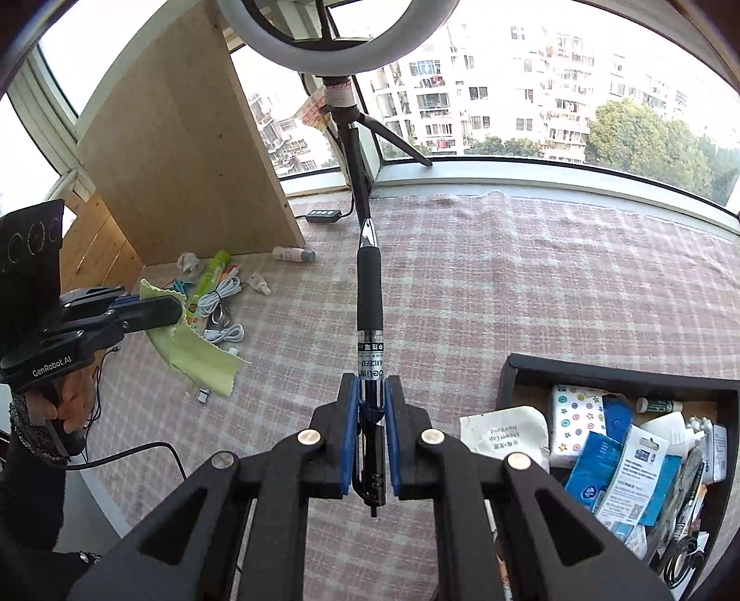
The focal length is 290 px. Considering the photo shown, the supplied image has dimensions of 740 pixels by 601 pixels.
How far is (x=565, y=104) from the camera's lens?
25.4 cm

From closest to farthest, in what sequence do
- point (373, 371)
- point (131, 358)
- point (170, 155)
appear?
point (373, 371), point (170, 155), point (131, 358)

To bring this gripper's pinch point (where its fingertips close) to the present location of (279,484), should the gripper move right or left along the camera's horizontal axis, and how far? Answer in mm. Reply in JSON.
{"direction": "left", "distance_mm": 23}

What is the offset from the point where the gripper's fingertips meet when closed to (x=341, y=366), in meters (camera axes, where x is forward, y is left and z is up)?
(0.176, 0.033, -0.027)

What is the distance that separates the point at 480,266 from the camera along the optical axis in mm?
316

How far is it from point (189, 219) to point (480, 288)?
0.481m

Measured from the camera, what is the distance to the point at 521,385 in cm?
22.7

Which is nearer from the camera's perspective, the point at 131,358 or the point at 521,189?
the point at 521,189

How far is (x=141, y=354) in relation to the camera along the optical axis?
42.5 cm

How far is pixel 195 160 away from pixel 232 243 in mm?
162

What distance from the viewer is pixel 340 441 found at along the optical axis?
78 millimetres

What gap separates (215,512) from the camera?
0.150ft

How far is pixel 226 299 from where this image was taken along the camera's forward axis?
0.413 meters

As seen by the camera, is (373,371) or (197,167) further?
(197,167)

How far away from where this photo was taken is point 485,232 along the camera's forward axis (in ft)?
1.100

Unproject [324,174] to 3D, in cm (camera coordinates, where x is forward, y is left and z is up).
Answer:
(47.0, 8.2, 24.1)

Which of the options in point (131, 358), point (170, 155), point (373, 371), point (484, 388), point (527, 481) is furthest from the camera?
point (131, 358)

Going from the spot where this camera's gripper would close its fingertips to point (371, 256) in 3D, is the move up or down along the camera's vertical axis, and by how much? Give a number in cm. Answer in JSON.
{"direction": "up", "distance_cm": 6.1}

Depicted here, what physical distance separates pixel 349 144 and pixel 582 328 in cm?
33.0

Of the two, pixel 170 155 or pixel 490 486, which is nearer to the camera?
pixel 490 486

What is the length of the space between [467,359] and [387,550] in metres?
0.208

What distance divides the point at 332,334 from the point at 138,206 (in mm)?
504

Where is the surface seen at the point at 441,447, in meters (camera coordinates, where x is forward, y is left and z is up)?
(0.072, -0.020, -0.039)

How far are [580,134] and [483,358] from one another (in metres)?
0.374

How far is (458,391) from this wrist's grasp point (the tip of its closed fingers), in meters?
0.159

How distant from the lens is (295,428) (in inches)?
11.11

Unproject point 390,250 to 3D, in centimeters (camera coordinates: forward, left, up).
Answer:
(36.4, -2.6, 7.4)
